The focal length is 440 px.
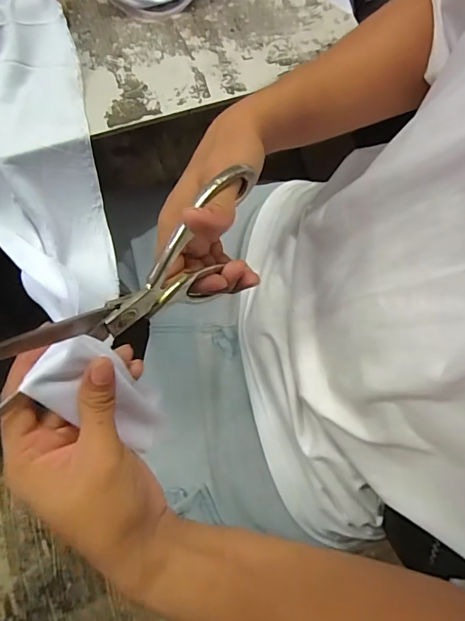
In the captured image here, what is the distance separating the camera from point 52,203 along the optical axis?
0.42 meters

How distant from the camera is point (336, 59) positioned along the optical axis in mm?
329

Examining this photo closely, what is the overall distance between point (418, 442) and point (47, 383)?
0.844ft

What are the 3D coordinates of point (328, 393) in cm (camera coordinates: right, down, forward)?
(7.8, 6.4, 39.9)

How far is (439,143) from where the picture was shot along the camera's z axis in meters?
0.26

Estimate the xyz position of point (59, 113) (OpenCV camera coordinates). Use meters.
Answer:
(-0.166, -0.189, 0.383)

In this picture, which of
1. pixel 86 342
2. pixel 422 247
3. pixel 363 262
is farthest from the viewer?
pixel 363 262

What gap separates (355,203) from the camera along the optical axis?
34.6 cm

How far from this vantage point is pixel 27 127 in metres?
0.38

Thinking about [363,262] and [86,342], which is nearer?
[86,342]

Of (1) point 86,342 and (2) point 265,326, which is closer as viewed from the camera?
(1) point 86,342

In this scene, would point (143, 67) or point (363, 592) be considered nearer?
point (363, 592)

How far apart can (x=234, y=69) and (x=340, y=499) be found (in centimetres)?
42.1

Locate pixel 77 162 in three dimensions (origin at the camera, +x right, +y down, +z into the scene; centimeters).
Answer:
(-15.4, -14.7, 40.4)

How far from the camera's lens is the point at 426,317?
294mm

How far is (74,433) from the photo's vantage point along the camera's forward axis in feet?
0.94

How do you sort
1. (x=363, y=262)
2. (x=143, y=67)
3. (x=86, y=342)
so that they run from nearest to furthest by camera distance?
(x=86, y=342)
(x=363, y=262)
(x=143, y=67)

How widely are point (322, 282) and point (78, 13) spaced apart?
0.38 m

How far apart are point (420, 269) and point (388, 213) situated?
0.05m

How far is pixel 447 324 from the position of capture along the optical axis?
28.2 centimetres

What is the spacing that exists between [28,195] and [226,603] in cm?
35.6

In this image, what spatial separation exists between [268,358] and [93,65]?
1.124ft

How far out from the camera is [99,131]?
0.39 meters
